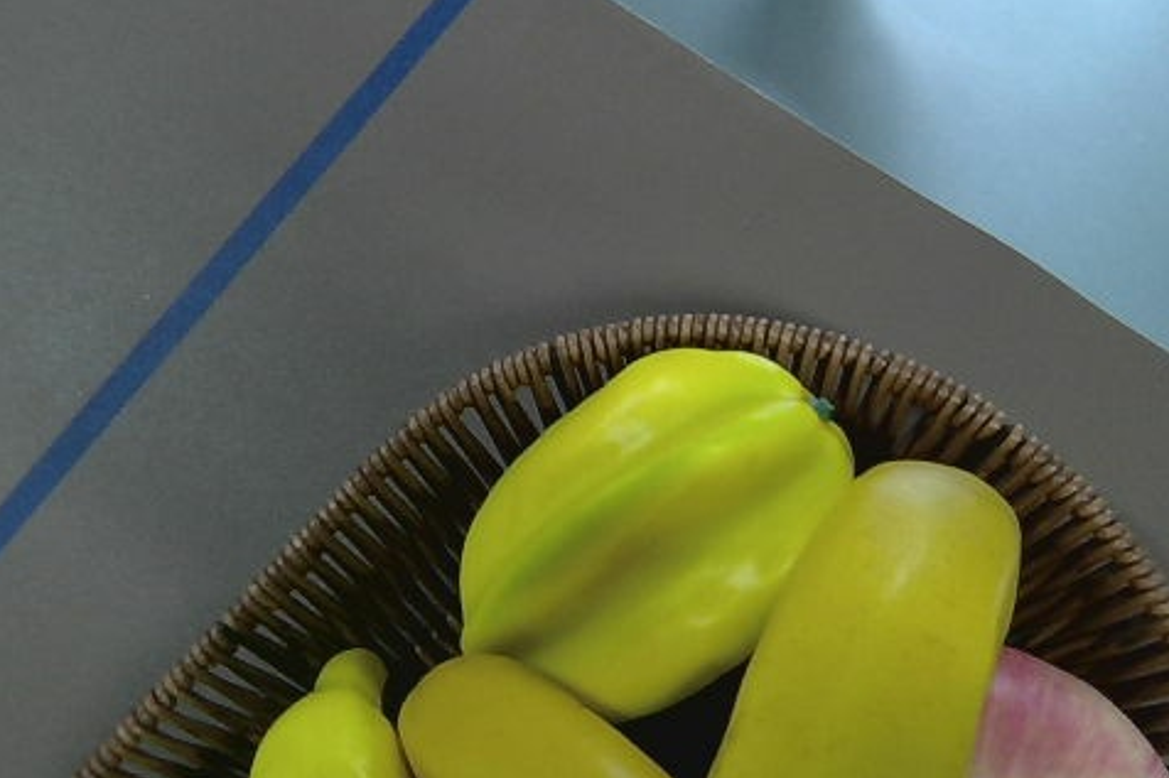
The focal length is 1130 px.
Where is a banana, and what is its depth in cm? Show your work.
Pixel: (841, 771)
Opposite edges: (742, 683), (974, 748)
Apparent span = √((974 − 742)² + (748 − 683)²) = 241 px
Physical span ≈ 3.9 cm
Depth = focal length × physical span ÷ apparent span = 1130 × 3.9 ÷ 241 = 18.3 cm
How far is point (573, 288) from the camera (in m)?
0.336
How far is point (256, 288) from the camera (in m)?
0.349
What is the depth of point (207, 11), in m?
0.376
